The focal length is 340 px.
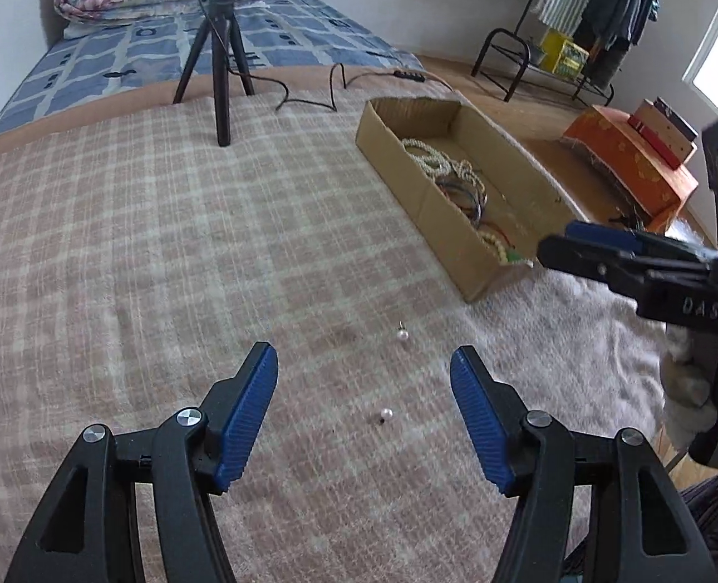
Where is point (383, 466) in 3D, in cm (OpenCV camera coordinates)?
(1.6, 12.2, 21.7)

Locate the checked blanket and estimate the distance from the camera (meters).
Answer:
[138,246], 0.257 meters

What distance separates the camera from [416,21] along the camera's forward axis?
149.3 centimetres

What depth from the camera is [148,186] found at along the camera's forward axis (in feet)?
0.967

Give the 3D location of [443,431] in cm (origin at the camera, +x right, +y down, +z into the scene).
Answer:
(6.3, 10.7, 23.9)

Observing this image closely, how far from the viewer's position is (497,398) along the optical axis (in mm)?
87

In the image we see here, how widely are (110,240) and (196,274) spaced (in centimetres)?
9.9

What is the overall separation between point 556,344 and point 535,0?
2016 mm

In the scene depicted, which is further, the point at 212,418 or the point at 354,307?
the point at 354,307

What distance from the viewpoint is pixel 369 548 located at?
7.18 inches

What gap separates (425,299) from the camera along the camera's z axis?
300mm

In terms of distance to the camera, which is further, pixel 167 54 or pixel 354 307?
pixel 167 54

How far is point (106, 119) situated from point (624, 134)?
1895 millimetres

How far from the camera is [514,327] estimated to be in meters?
0.306

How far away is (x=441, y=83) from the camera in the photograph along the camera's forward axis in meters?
0.614

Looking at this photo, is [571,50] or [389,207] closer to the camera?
[389,207]

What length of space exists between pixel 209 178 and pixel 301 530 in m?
0.327

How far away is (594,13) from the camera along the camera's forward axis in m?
1.229
